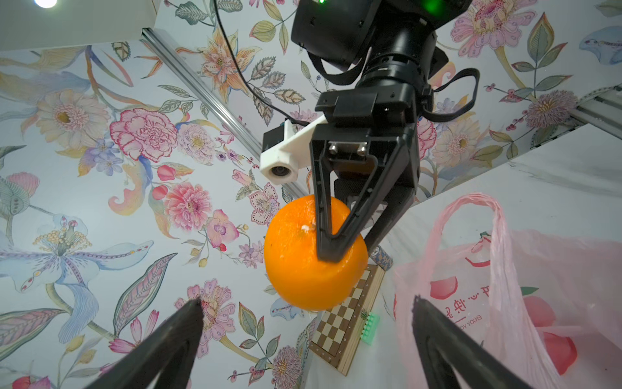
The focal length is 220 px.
Prompt: Moving forward 2 centimeters along where it's aimed, does the hand stay short of the orange at pixel 314,284?
A) Yes B) No
Response: A

Prompt: My fingers vs the orange at pixel 314,284: how far apart, left to right? Give it in centimeters.
Response: right 0.4 centimeters

